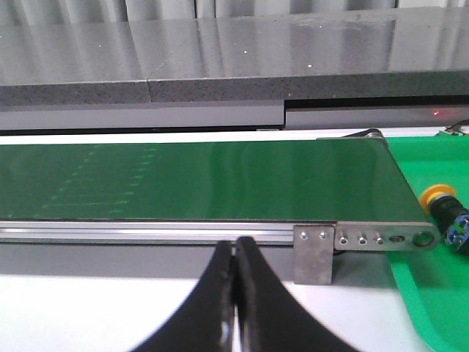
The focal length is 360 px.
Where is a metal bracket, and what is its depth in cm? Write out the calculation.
Pixel: (313, 241)
Edges: (294, 254), (333, 254)
Size in the image = 333 − 294 = 39 px
True size ≈ 3.3 cm
Depth = focal length × true size / size in the image = 360 × 3.3 / 39 = 30.5 cm
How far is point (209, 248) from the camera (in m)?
0.371
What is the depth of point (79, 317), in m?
0.316
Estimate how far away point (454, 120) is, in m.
0.564
